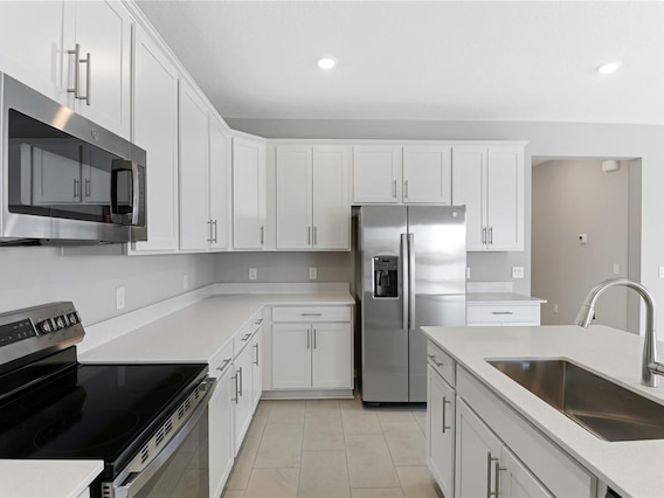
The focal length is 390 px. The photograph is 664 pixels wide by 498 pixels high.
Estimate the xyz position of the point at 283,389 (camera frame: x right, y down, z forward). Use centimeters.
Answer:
(-43, 125, 343)

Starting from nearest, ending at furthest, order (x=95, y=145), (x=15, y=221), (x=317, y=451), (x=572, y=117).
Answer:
(x=15, y=221), (x=95, y=145), (x=317, y=451), (x=572, y=117)

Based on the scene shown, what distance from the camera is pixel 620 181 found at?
440cm

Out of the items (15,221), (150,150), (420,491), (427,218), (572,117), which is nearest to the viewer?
(15,221)

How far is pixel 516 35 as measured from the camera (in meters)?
2.43

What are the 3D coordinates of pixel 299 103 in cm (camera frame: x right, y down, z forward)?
(-30, -135, 358)

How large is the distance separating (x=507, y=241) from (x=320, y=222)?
6.05ft

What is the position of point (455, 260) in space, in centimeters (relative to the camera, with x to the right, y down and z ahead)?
(105, 9, 328)

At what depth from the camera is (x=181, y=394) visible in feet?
4.30

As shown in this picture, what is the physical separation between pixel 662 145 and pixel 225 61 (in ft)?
14.9

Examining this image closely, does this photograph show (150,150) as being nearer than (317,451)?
Yes

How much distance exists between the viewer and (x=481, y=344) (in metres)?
1.84

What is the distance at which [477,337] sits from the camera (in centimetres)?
198

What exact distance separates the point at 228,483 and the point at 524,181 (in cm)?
371

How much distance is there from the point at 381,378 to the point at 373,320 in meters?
0.49

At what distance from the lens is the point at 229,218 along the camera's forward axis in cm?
328

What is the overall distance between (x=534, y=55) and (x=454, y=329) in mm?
1999

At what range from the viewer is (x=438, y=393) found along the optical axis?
6.59ft

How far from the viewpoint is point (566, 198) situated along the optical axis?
5435 millimetres

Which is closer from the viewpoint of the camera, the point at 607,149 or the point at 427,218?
the point at 427,218

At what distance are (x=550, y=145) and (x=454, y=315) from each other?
2.22 m

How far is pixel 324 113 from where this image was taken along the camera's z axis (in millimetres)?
3858
